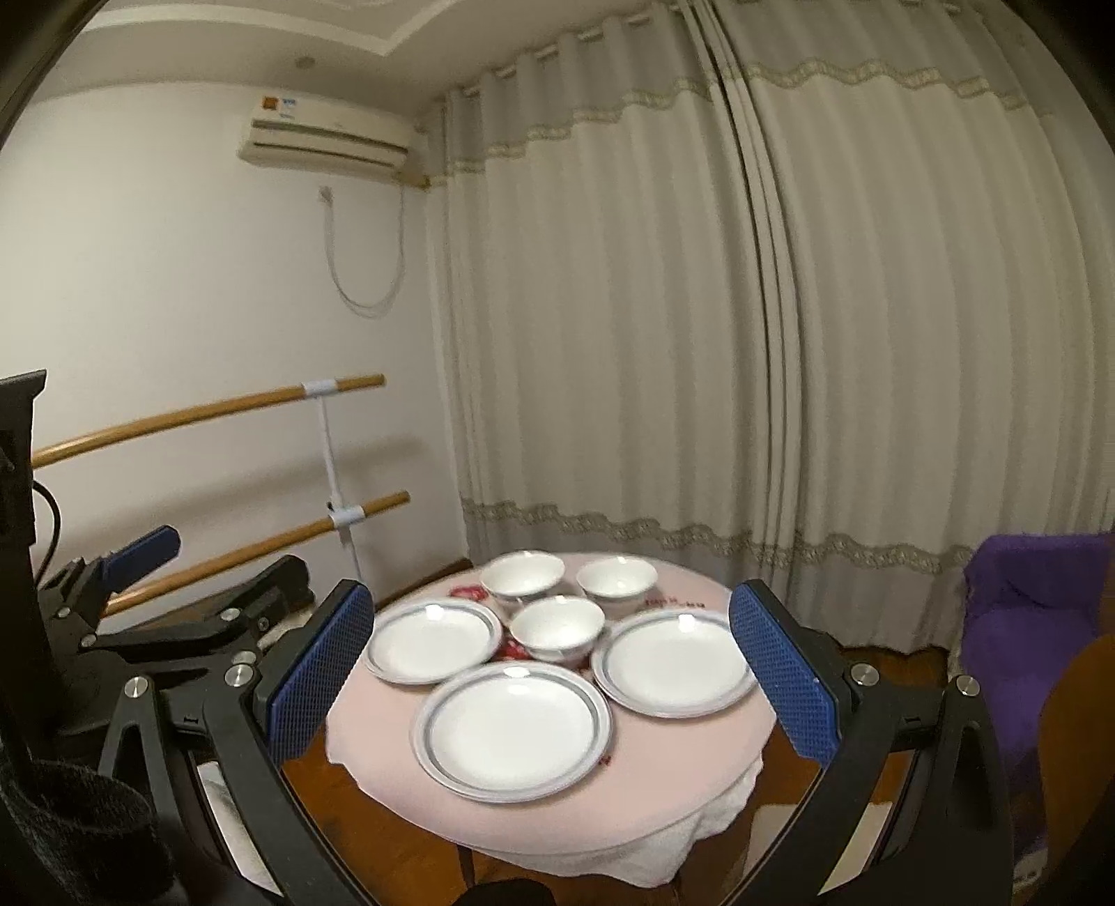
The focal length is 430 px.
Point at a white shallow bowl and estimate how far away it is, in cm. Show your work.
Location: (559, 627)
Edge pixels: (510, 629), (601, 629)
Apparent size = 601 - 510 = 91 px
Physical size ≈ 11.6 cm
Depth = focal length · physical size / apparent size = 430 · 11.6 / 91 = 54.8 cm
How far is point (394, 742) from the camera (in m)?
0.383
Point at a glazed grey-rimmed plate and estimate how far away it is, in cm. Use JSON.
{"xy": [424, 643], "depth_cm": 56.5}
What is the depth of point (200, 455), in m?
1.169
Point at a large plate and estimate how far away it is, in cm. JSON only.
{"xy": [513, 731], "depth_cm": 40.1}
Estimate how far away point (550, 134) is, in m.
1.395
